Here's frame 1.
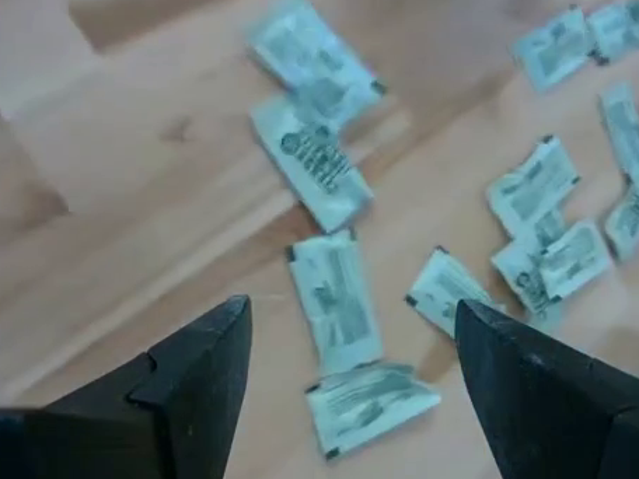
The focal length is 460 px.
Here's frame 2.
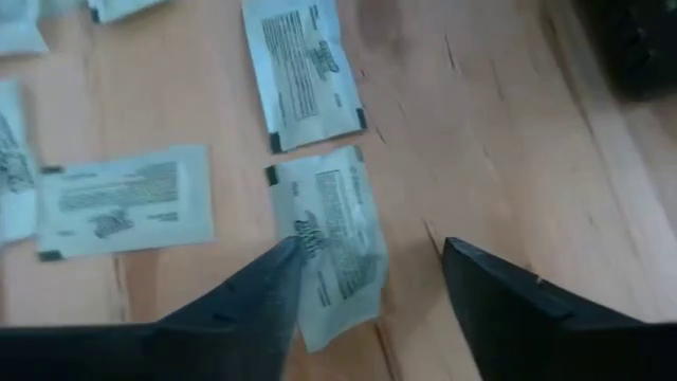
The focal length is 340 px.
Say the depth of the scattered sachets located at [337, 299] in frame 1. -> 8.2in
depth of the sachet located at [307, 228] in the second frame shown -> 4.5in
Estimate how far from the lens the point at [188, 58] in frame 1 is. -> 7.3in
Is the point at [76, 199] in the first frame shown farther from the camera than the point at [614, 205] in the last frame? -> yes
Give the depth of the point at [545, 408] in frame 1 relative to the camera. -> 3.0in
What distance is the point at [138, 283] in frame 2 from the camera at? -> 4.6in
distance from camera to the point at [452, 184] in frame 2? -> 4.4in
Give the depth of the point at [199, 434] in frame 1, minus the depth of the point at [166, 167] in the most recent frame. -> -1.9in
